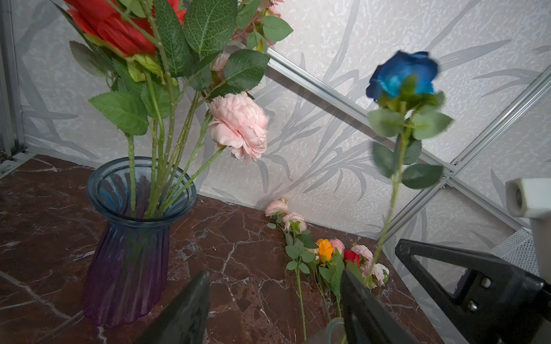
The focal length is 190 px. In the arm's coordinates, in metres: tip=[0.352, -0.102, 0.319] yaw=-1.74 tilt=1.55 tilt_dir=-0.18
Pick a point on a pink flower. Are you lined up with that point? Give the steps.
Pink flower: pixel (240, 123)
Going straight down, the gripper lands: below the picture
Gap right in the picture ≈ -0.046 m
Gap up in the picture ≈ 0.139 m
Picture right, in the arm's axes = (cos(yaw), sin(yaw)) = (cos(-1.74), sin(-1.74)) = (-0.168, -0.986)
Picture up, in the arm's axes = (-sin(yaw), cos(yaw)) = (0.986, -0.168)
Move = gap right × picture right + gap up × picture up = -0.046 × (-0.168, -0.986) + 0.139 × (0.986, -0.168) = (0.145, 0.022) m
Target = tip + move = (0.352, -0.102) + (0.145, 0.022) = (0.497, -0.080) m
Distance to move = √(0.145² + 0.022²) = 0.147 m
Lined up (within 0.02 m)? 0.147 ≥ 0.02, so no
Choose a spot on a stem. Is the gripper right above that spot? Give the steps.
Stem: pixel (133, 189)
Going straight down, the gripper lands: below the picture
Gap right in the picture ≈ -0.130 m
Gap up in the picture ≈ 0.140 m
Picture right, in the arm's axes = (cos(yaw), sin(yaw)) = (cos(-1.74), sin(-1.74)) = (-0.168, -0.986)
Picture up, in the arm's axes = (-sin(yaw), cos(yaw)) = (0.986, -0.168)
Move = gap right × picture right + gap up × picture up = -0.130 × (-0.168, -0.986) + 0.140 × (0.986, -0.168) = (0.160, 0.105) m
Target = tip + move = (0.352, -0.102) + (0.160, 0.105) = (0.512, 0.003) m
Distance to move = √(0.160² + 0.105²) = 0.191 m
Lined up (within 0.02 m)? 0.191 ≥ 0.02, so no
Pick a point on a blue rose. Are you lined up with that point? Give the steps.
Blue rose: pixel (425, 70)
Going straight down, the gripper lands: below the picture
Gap right in the picture ≈ 0.075 m
Gap up in the picture ≈ 0.119 m
Picture right, in the arm's axes = (cos(yaw), sin(yaw)) = (cos(-1.74), sin(-1.74)) = (-0.168, -0.986)
Picture up, in the arm's axes = (-sin(yaw), cos(yaw)) = (0.986, -0.168)
Move = gap right × picture right + gap up × picture up = 0.075 × (-0.168, -0.986) + 0.119 × (0.986, -0.168) = (0.105, -0.094) m
Target = tip + move = (0.352, -0.102) + (0.105, -0.094) = (0.457, -0.196) m
Distance to move = √(0.105² + (-0.094)²) = 0.141 m
Lined up (within 0.02 m)? 0.141 ≥ 0.02, so no
